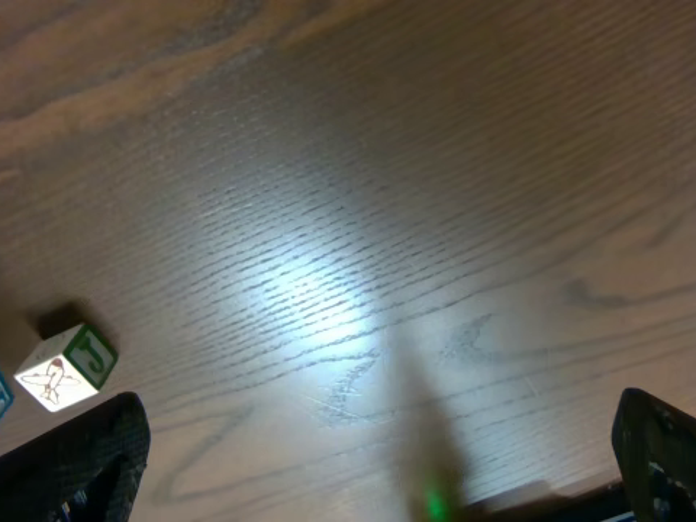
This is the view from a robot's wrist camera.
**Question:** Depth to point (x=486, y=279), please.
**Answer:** approximately 270 mm

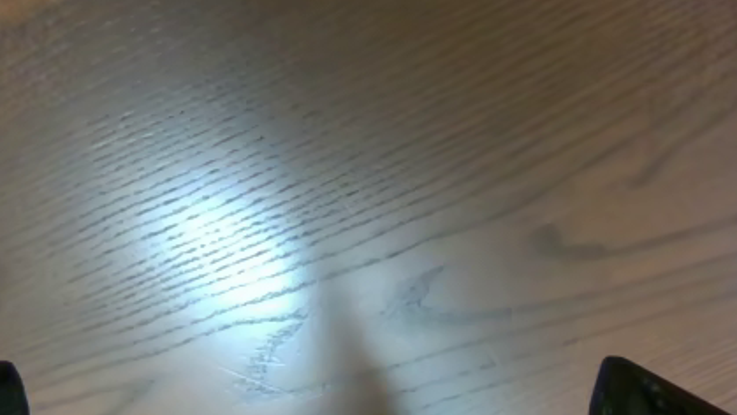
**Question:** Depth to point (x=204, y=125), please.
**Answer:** approximately 235 mm

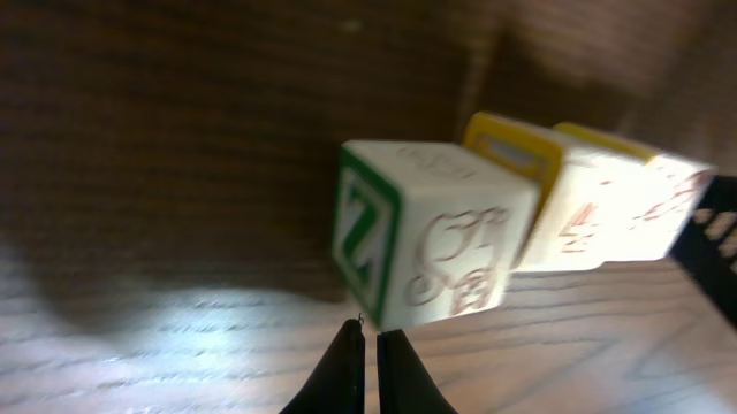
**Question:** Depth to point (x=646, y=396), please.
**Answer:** approximately 260 mm

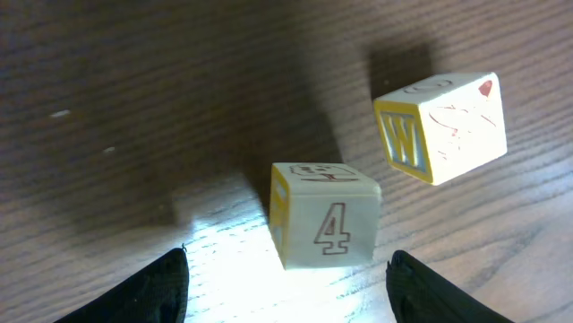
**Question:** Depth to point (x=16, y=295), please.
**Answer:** approximately 102 mm

